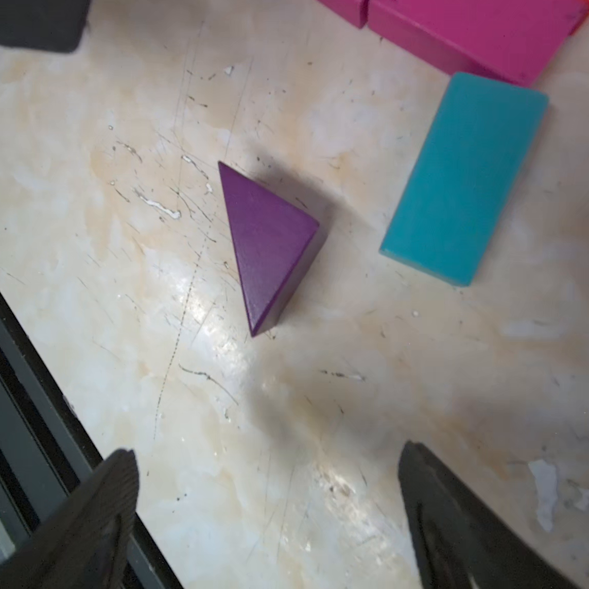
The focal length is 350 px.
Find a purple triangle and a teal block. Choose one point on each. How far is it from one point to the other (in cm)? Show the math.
Purple triangle: pixel (274, 231), depth ≈ 11.4 cm
Teal block: pixel (490, 114), depth ≈ 11.2 cm
Gap across the image ≈ 7.8 cm
Depth gap = 11.4 − 11.2 = 0.2 cm
Straight-line distance = √(gap across the image² + depth gap²) = √(7.8² + 0.2²) = 7.8 cm
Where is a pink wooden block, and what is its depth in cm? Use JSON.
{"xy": [486, 23], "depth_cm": 11.3}
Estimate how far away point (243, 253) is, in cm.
11.7
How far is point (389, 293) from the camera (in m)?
0.131
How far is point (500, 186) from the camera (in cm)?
11.0
